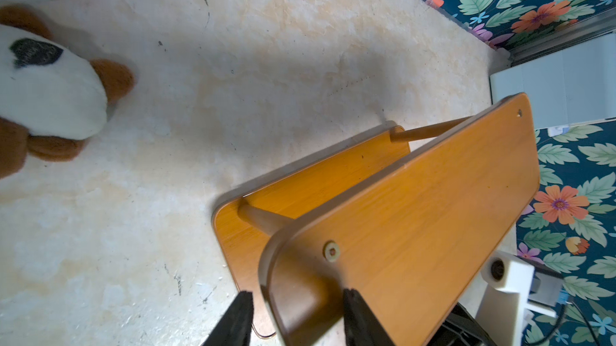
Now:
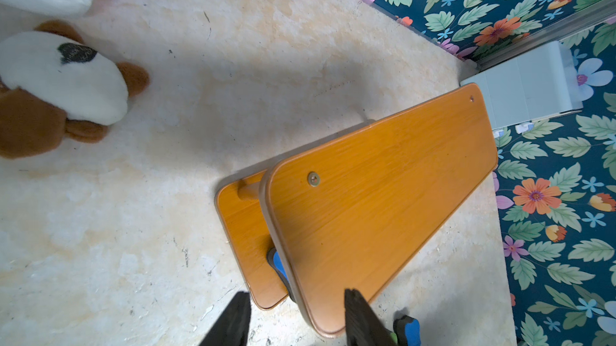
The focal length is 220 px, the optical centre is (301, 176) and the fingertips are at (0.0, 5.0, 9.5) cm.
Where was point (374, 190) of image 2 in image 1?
[405, 248]
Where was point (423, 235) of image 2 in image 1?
[455, 292]
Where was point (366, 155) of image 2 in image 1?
[398, 206]
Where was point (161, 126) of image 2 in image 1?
[149, 135]
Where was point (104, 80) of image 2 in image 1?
[74, 86]
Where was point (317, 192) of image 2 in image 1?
[335, 267]
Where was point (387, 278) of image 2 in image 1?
out of view
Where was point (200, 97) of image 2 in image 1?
[196, 99]
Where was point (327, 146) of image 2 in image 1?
[351, 201]
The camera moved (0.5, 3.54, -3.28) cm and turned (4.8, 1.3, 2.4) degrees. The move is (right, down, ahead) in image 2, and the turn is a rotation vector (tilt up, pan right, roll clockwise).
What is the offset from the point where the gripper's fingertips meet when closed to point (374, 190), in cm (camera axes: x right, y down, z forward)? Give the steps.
Match in image 1: (405, 248)
Lens distortion: small
Corrected for the turn = (405, 248) rotated by (-4.8, -1.3, -2.4) degrees = (405, 264)
Disparity in y = 264 - 190 = 74 px
Pixels from centre = 264 - 176 = 88 px
Depth = (focal length * move down - pixels from centre * move ahead) / disparity = (220 * 3.54 - 88 * (-3.28)) / 74 = (778.8 - (-288.64)) / 74 = 1067.44 / 74 = 14.4 cm
Right of the camera = (x - centre x) * depth / focal length = (374 - 301) * 14.4 / 220 = 4.8 cm
Down from the camera = (y - centre y) * depth / focal length = (190 - 176) * 14.4 / 220 = 0.9 cm
Offset = (right, down, depth) - fingertips = (4.8, 0.9, 14.4) - (0.0, 5.0, 9.5) = (4.8, -4.1, 4.9) cm
Between the fingers? no
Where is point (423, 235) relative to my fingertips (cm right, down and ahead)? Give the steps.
Match in image 1: (455, 292)
Lens distortion: small
Corrected for the turn = (455, 292) rotated by (-4.8, -1.3, -2.4) degrees = (460, 308)
Disparity in y = 308 - 235 = 73 px
Pixels from centre = 308 - 176 = 132 px
Depth = (focal length * move down - pixels from centre * move ahead) / disparity = (220 * 3.54 - 132 * (-3.28)) / 73 = (778.8 - (-432.96)) / 73 = 1211.76 / 73 = 16.6 cm
Right of the camera ≈ 9.2 cm
Down from the camera ≈ 4.2 cm
Offset = (right, down, depth) - fingertips = (9.2, 4.2, 16.6) - (0.0, 5.0, 9.5) = (9.2, -0.8, 7.1) cm
Between the fingers? no
